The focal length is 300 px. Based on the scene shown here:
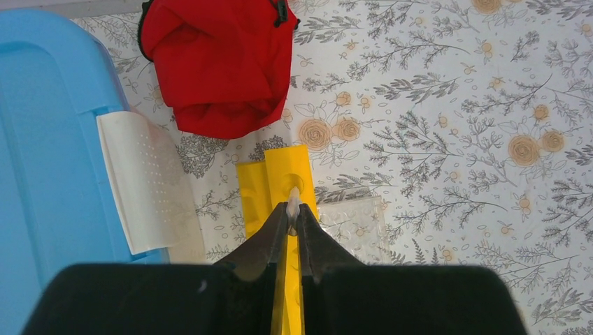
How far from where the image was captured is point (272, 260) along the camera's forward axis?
79mm

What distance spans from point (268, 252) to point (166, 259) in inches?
4.47

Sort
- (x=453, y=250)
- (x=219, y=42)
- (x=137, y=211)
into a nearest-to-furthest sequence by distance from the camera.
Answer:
(x=137, y=211) < (x=219, y=42) < (x=453, y=250)

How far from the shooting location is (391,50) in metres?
0.378

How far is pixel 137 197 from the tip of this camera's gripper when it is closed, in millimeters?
89

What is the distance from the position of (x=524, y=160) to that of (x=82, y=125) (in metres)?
0.452

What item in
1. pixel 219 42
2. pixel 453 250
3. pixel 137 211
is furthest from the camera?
pixel 453 250

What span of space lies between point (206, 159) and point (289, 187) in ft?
0.449

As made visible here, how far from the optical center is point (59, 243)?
6.46 inches

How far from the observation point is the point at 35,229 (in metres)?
0.166

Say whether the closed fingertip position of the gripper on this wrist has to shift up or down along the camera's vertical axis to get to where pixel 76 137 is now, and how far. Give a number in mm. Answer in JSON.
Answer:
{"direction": "up", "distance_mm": 38}

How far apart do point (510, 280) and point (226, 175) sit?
36.1 centimetres

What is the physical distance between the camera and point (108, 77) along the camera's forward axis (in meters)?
0.176

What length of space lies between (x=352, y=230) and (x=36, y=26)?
12.59 inches

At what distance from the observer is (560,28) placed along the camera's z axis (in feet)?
1.284

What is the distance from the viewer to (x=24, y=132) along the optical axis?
17.0 cm

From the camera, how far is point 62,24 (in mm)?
173

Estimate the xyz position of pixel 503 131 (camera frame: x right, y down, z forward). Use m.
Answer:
(0.258, -0.050, 0.374)

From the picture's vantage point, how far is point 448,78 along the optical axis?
1.239 feet

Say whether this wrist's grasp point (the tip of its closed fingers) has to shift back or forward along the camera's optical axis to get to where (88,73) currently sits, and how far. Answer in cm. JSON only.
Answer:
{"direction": "forward", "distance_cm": 2.2}

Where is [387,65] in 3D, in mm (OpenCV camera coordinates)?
(112, -133, 376)

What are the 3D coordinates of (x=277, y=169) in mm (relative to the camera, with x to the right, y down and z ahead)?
(-18, -1, 266)

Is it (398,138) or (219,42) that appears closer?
(219,42)

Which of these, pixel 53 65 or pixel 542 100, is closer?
pixel 53 65

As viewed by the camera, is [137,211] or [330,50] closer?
[137,211]

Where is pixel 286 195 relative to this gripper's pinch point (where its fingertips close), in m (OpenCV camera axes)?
(-0.008, 0.002, 0.115)
